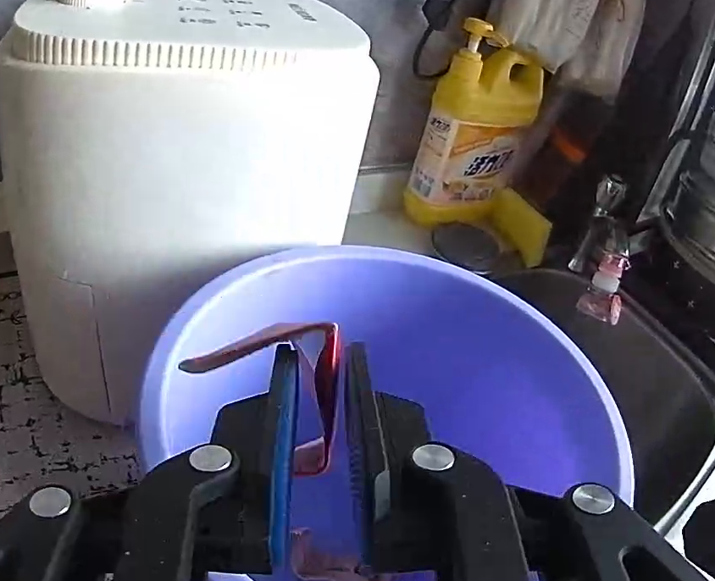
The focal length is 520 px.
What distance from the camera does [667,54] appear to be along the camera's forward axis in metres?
0.540

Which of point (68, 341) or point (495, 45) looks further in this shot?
point (495, 45)

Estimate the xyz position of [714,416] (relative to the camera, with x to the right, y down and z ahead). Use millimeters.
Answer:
(398, 151, 471)

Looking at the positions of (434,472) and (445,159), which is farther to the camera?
(445,159)

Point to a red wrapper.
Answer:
(330, 389)

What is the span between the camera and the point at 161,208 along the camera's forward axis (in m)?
0.217

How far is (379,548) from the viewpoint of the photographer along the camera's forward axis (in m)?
0.069

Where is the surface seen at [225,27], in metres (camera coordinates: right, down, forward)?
(-0.059, -0.119, 0.210)

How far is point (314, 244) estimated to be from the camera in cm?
27.6

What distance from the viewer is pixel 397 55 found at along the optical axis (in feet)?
1.669

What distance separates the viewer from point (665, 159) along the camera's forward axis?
580 millimetres

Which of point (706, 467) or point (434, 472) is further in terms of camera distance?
point (706, 467)

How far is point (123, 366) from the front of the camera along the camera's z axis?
0.894 feet

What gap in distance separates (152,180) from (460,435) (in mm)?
209

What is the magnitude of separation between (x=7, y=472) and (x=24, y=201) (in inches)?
7.28

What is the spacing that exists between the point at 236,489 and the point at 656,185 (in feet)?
2.258

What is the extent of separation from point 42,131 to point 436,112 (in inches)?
16.81

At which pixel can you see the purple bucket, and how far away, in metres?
(181, 329), 0.190 metres

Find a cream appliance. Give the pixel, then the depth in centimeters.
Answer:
[181, 159], 20.5 centimeters

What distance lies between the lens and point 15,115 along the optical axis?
18.4 cm
